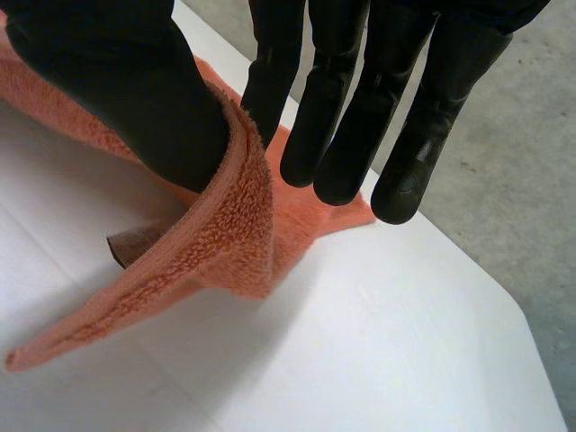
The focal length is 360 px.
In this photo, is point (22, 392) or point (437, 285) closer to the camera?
point (22, 392)

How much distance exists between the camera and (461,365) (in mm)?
328

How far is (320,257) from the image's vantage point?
31.4 cm

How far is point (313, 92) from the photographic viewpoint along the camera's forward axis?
0.139 metres

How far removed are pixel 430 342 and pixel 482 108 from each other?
401mm

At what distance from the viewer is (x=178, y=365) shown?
0.561ft

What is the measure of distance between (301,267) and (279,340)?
76mm

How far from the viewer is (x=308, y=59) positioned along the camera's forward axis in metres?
0.629

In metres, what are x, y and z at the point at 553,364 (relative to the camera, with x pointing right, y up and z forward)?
(0.479, -0.270, 0.627)

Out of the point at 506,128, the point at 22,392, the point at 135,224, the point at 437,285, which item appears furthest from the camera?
the point at 506,128

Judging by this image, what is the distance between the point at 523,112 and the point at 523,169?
0.290 ft

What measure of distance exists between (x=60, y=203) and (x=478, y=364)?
0.387 m

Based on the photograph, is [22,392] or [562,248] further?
[562,248]

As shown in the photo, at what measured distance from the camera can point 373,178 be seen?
0.603 meters

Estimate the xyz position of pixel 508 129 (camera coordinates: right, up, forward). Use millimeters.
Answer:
(345, 130, 544)

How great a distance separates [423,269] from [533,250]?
284 millimetres

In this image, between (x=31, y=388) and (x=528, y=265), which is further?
(x=528, y=265)

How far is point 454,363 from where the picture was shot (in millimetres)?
324

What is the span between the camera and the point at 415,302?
14.10 inches

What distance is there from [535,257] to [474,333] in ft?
0.930

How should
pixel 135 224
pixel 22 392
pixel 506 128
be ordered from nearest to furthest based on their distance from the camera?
pixel 22 392, pixel 135 224, pixel 506 128

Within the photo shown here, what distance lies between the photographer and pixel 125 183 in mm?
235

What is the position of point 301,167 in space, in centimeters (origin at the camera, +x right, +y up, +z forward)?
(0.7, 1.8, 14.4)
